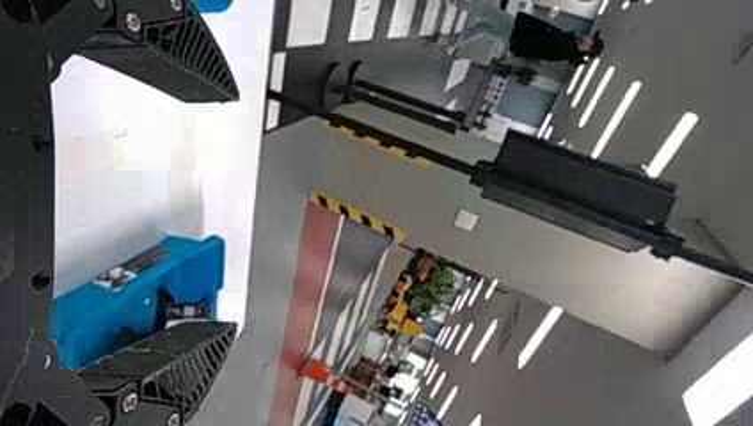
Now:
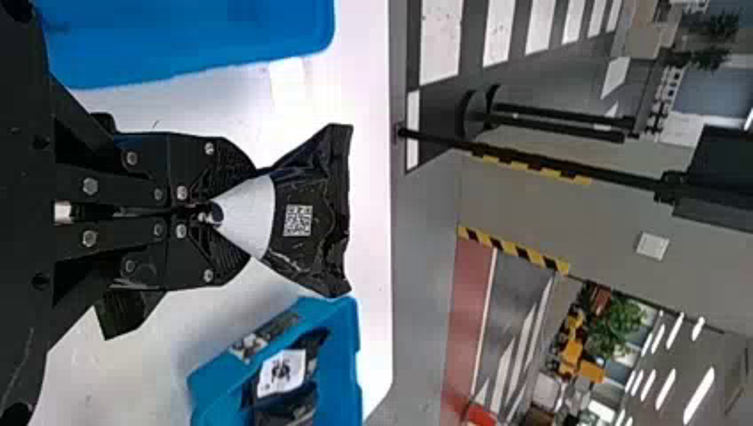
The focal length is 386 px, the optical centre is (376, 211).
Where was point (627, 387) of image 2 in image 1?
[437, 340]
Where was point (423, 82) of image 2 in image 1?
[290, 45]
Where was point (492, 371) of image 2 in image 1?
[330, 329]
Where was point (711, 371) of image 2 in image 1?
[495, 321]
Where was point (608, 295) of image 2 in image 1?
[431, 263]
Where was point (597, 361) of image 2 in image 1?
[417, 319]
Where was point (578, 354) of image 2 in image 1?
[403, 313]
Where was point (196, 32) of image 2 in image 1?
out of view
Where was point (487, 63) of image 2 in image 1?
[352, 38]
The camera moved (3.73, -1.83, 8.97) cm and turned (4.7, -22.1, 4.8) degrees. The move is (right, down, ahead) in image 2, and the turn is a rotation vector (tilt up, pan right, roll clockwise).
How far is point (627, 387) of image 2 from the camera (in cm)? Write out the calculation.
Match in image 1: (437, 340)
Lens distortion: small
With the camera's turn undone = (437, 340) rotated by (-4.7, 22.1, -4.8) degrees = (629, 387)
Parallax in x = 629 - 627 = 2 px, too small to triangulate
Estimated depth ≈ 840.4 cm
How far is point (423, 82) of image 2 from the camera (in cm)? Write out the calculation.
Match in image 1: (290, 45)
Lens distortion: small
With the camera's turn undone = (290, 45) rotated by (-4.7, 22.1, -4.8) degrees = (429, 85)
Parallax in x = 429 - 423 = 6 px, too small to triangulate
Estimated depth ≈ 198.8 cm
